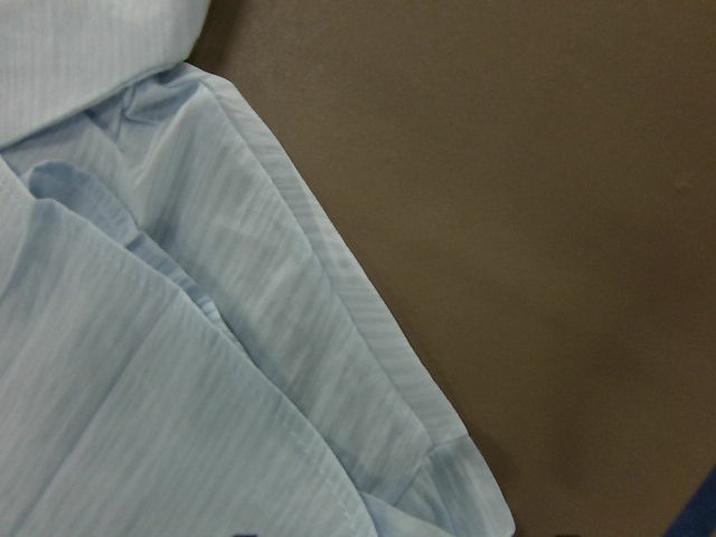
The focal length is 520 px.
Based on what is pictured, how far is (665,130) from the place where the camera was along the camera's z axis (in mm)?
162

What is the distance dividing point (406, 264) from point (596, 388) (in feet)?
0.23

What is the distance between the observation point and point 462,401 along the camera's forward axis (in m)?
0.16

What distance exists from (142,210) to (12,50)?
0.09 meters

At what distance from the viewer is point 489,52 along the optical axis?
0.570 ft

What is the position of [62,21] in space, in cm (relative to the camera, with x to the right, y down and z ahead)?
(-11.4, -9.4, 19.8)

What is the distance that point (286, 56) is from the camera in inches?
7.30

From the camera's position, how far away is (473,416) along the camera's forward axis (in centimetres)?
16.3

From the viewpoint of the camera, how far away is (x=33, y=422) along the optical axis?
181 millimetres

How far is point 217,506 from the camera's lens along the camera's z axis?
0.17 m

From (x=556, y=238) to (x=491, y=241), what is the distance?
0.066 feet

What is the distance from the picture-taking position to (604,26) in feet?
0.55

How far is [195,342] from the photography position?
175mm

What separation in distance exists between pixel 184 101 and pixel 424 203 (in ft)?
0.30

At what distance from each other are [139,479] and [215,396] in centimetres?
3.9

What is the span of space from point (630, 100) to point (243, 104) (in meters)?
0.13

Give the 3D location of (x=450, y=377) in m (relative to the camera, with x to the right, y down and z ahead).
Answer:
(0.029, 0.035, 0.166)

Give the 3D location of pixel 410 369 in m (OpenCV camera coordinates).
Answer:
(0.016, 0.033, 0.165)
